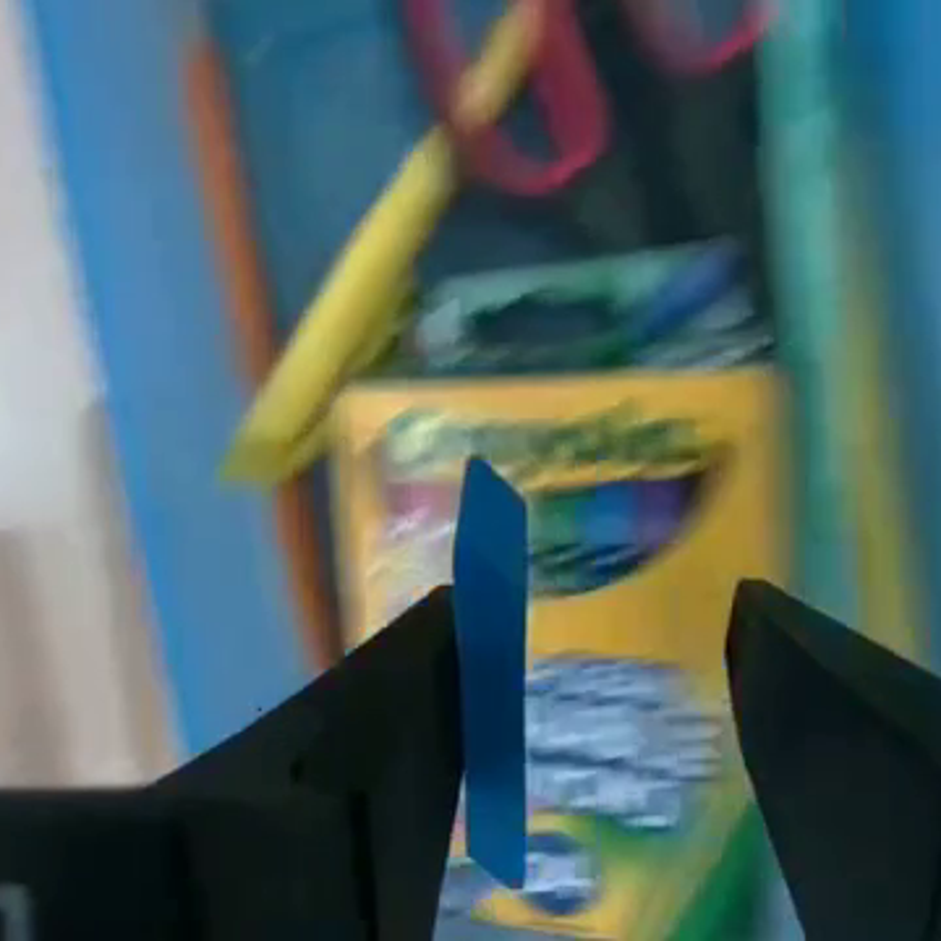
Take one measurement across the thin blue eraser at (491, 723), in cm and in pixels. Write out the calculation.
Physical size ~ 4.9 cm
Endpoints: (491, 471), (491, 879)
Size in the image = 879 - 471 = 408 px
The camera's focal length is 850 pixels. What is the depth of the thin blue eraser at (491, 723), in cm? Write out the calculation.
Distance from the camera = focal length * physical size / size in the image = 850 * 4.9 / 408 = 10.2 cm
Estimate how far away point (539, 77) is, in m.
0.153
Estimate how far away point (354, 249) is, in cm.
16.3
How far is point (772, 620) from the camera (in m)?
0.093
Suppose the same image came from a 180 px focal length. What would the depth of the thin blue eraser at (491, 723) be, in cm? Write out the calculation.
Distance from the camera = focal length * physical size / size in the image = 180 * 4.9 / 408 = 2.2 cm
